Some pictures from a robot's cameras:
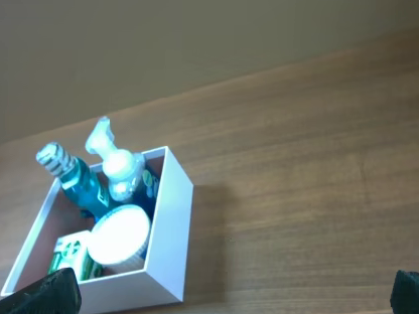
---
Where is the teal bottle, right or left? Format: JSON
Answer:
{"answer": "left"}
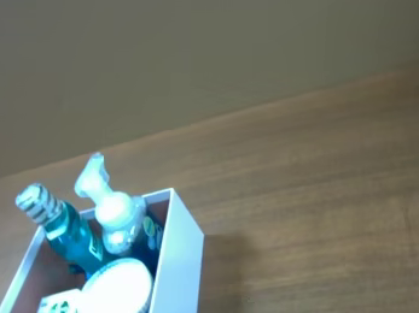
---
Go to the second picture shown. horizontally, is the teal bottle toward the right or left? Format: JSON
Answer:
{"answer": "left"}
